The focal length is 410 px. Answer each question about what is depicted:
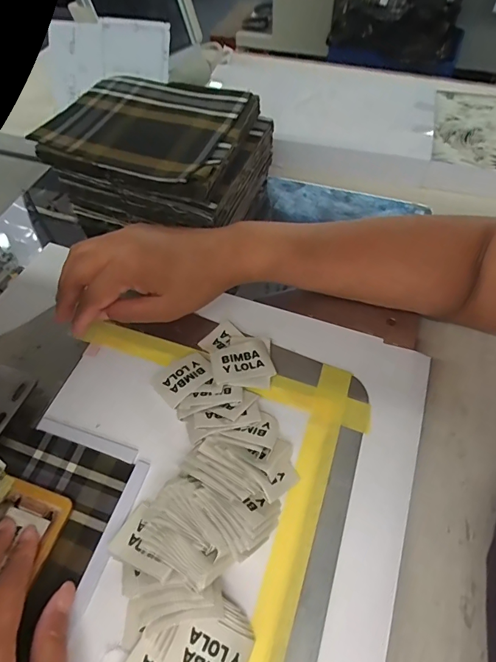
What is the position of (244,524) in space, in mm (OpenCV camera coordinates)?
(-2, 122, 256)

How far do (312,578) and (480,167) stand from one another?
464 millimetres

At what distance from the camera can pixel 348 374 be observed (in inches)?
13.27

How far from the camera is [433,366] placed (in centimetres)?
35.9

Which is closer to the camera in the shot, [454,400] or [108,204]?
[454,400]

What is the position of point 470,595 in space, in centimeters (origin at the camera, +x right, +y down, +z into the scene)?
(14.7, 17.5, 27.0)

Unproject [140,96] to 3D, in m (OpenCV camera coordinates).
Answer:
(-0.109, -0.239, 0.415)

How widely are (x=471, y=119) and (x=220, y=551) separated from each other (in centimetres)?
56.0

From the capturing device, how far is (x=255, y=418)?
303 millimetres

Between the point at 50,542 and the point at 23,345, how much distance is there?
169 mm

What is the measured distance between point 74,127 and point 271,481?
376 mm

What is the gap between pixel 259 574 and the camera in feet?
0.859

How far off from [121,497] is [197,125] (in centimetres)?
32.6

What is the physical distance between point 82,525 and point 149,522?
5.4cm

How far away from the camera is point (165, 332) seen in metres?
0.364

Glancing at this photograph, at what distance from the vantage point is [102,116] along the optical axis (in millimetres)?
403

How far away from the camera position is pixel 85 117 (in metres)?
0.402

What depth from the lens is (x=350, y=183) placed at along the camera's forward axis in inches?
20.60

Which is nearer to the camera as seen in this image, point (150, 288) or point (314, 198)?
point (150, 288)

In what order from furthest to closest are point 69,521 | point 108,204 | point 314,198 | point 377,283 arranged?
point 314,198 → point 108,204 → point 377,283 → point 69,521

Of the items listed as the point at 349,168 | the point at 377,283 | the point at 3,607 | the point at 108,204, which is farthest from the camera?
the point at 349,168

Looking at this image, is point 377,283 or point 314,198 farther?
point 314,198

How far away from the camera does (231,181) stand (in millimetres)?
361
